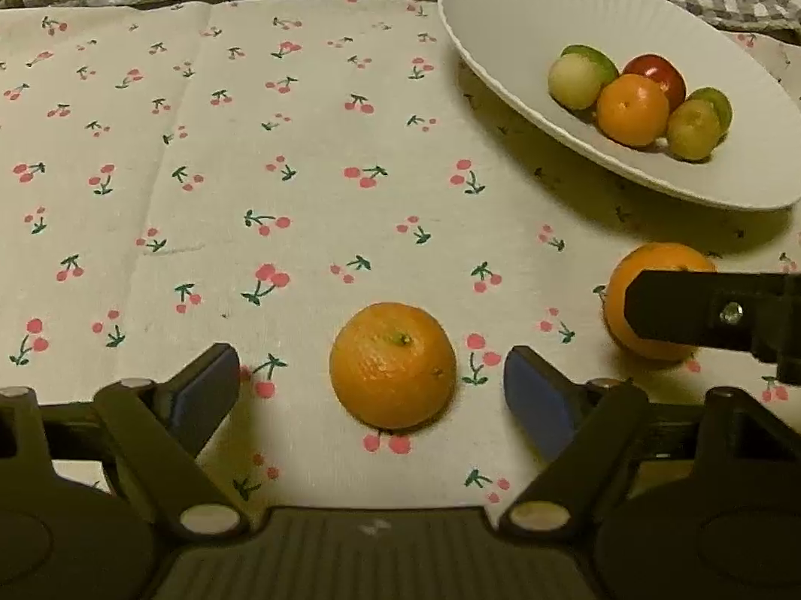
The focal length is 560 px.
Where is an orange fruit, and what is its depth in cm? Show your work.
Pixel: (391, 356)
Endpoints: (329, 366), (456, 366)
Apparent span = 456 - 329 = 127 px
Actual span ≈ 3.5 cm
Depth = focal length × actual span / apparent span = 560 × 3.5 / 127 = 15.4 cm
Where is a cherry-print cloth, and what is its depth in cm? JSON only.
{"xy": [95, 197], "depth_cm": 20.6}
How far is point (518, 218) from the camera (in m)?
0.21
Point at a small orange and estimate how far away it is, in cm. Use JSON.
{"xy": [634, 105], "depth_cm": 22.7}
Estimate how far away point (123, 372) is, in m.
0.16
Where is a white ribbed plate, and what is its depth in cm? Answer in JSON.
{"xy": [513, 13], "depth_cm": 28.0}
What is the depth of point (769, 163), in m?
0.22
